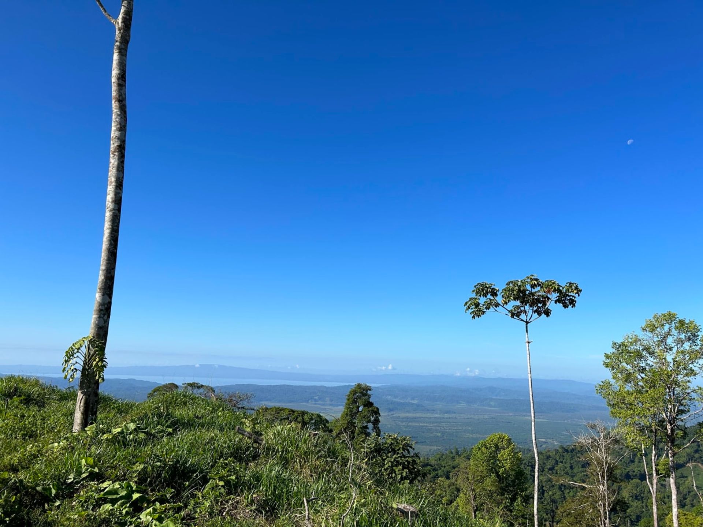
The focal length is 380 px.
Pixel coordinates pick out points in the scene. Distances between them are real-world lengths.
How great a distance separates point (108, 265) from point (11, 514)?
13.4 ft

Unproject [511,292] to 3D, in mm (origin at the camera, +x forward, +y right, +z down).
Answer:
(24203, 10134, 1818)

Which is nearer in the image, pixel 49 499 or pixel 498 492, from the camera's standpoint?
pixel 49 499

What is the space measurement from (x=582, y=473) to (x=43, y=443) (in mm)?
94669

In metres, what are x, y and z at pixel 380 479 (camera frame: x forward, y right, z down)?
(5.77, 0.44, 3.27)

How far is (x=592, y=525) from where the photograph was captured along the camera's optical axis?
3916 cm

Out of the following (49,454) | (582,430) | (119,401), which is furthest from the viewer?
(582,430)

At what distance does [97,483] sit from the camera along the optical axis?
4.15 metres

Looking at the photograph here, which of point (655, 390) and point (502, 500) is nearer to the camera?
point (655, 390)

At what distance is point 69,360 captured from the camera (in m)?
6.01

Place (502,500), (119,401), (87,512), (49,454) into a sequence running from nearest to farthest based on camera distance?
(87,512), (49,454), (119,401), (502,500)

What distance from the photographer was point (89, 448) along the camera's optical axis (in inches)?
193

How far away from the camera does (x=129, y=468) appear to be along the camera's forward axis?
4.41 m

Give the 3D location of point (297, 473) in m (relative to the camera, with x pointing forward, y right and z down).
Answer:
(5.38, -0.75, 2.95)

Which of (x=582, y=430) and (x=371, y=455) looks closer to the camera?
(x=371, y=455)

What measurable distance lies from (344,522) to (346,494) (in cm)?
86

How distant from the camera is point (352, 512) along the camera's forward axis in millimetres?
3910

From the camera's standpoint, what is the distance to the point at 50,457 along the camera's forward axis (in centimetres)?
452

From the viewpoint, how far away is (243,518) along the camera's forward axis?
4000 mm

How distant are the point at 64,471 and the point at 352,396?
118 ft

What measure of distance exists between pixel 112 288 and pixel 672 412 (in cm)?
3034

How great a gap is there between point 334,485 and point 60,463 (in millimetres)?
3176

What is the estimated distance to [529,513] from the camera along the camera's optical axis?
162 ft
